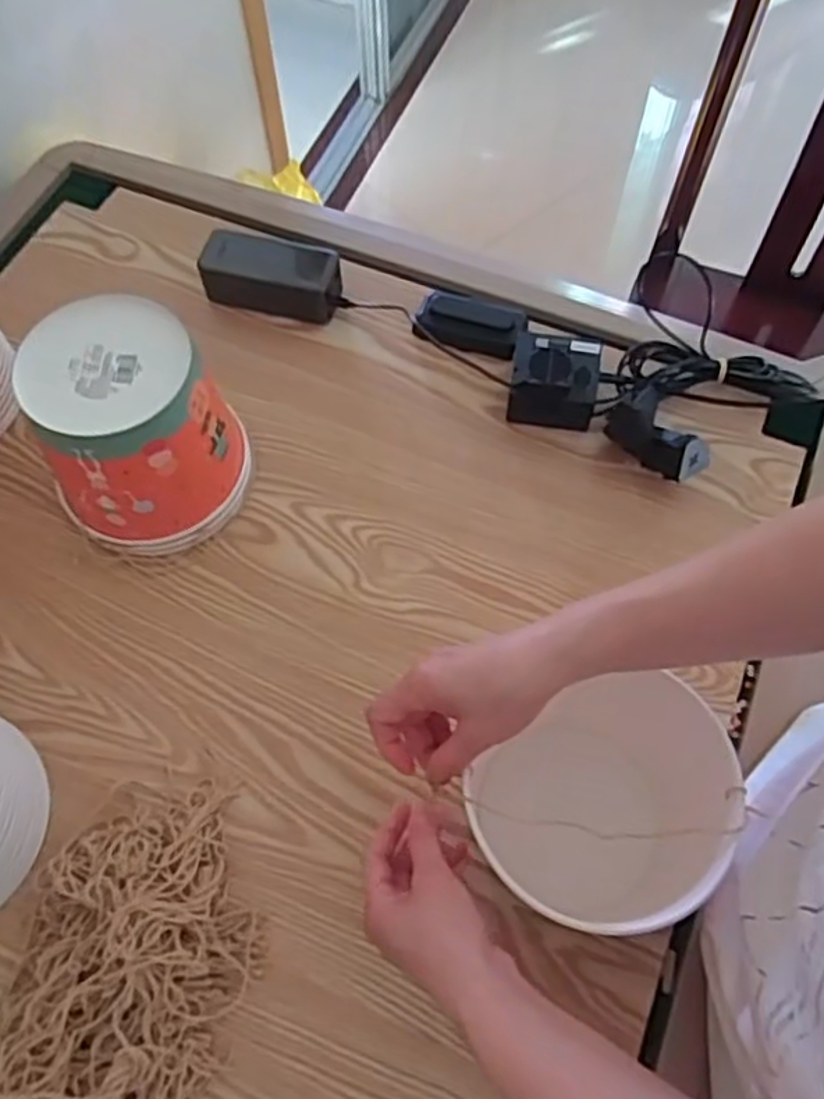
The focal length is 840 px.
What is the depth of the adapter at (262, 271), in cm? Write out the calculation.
Edge pixels: (196, 260), (342, 291)
Physical span ≈ 14.5 cm
Span in pixels = √((342 - 196)² + (291 - 260)²) = 149 px
Distance from the camera = focal length × physical span / span in pixels = 840 × 14.5 / 149 = 81.7 cm
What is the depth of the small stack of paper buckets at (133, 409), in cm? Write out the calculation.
Edge pixels: (70, 302), (191, 546)
Physical span ≈ 21.9 cm
Span in pixels = √((191 - 70)² + (546 - 302)²) = 272 px
Distance from the camera = focal length × physical span / span in pixels = 840 × 21.9 / 272 = 67.6 cm
